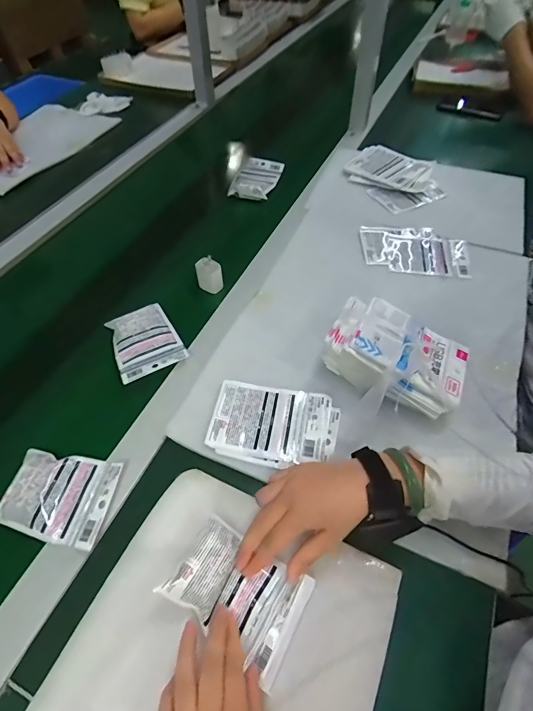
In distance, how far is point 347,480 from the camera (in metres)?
0.392

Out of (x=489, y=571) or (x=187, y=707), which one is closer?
(x=187, y=707)

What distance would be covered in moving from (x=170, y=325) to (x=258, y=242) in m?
0.417

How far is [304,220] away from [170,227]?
0.485m

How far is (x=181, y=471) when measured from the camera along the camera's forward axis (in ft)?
1.547

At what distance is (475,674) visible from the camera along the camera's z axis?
15.24 inches

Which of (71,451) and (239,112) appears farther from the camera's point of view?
(239,112)

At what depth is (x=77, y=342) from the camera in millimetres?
792

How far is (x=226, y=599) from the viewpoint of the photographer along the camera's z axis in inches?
14.98

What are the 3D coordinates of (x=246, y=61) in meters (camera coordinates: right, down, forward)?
(-0.064, -0.938, 1.245)

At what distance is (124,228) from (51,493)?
2.724 feet

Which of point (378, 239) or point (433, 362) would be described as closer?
point (433, 362)

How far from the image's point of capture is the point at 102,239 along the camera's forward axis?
1.097m

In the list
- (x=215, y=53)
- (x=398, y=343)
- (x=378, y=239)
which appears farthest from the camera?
(x=215, y=53)

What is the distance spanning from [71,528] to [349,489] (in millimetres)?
310

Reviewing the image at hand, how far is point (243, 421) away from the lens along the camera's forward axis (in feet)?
1.637

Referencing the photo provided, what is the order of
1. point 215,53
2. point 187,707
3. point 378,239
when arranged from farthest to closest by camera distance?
1. point 215,53
2. point 378,239
3. point 187,707

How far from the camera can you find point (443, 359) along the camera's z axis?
1.670 ft

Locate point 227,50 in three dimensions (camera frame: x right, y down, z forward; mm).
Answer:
(-122, -957, 1225)

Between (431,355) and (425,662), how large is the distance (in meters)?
0.335

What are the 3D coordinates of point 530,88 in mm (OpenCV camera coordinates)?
(661, -668, 978)

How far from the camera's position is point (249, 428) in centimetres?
49.4
